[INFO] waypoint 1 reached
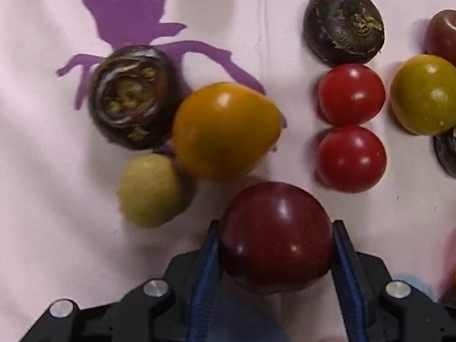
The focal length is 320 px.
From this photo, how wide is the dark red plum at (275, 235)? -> ~37 millimetres.
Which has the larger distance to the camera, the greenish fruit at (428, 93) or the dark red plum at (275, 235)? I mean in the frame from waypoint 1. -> The greenish fruit.
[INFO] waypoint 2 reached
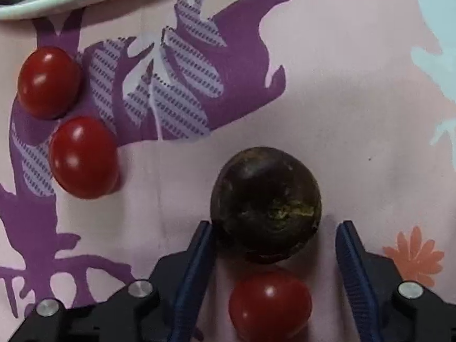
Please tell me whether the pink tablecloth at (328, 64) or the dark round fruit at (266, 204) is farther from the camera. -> The pink tablecloth.
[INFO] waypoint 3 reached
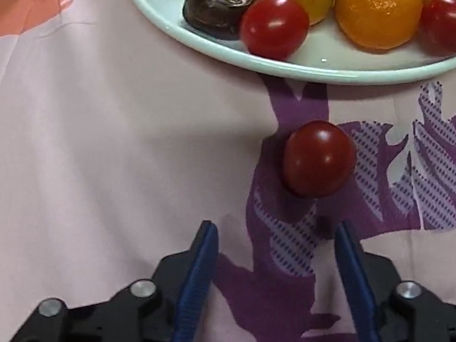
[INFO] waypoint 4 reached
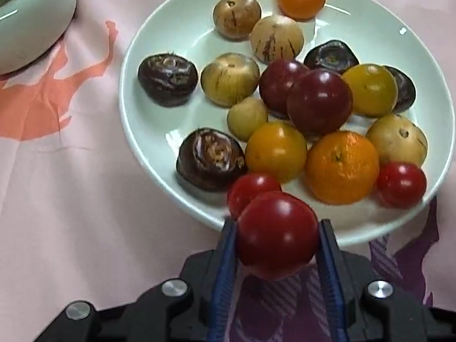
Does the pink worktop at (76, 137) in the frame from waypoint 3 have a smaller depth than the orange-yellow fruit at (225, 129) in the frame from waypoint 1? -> No.
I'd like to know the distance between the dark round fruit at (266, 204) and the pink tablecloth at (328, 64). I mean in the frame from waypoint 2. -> ~76 millimetres.
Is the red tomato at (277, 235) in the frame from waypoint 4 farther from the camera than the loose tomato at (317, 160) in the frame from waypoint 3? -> No.
